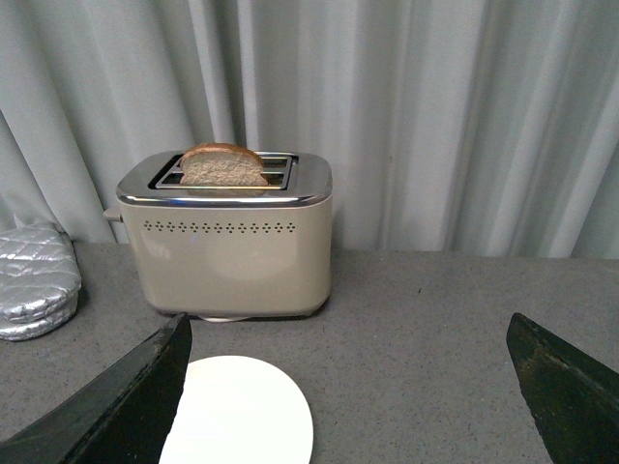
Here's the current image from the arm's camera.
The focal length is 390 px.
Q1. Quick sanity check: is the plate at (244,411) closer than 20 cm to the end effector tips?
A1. no

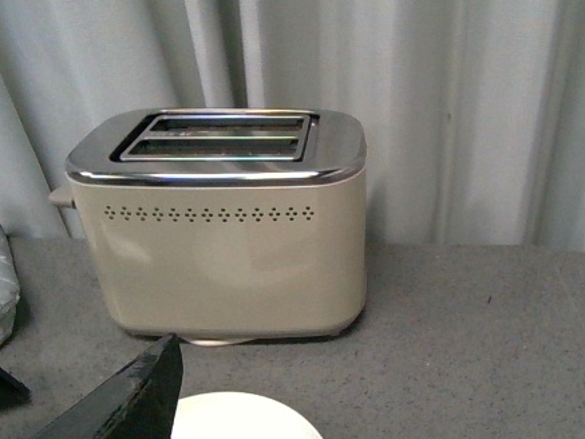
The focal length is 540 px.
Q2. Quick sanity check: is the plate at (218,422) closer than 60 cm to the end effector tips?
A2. yes

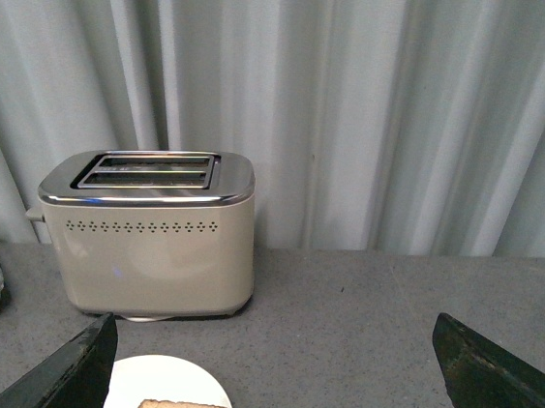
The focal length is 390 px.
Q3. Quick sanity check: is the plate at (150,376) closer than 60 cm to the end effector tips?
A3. yes

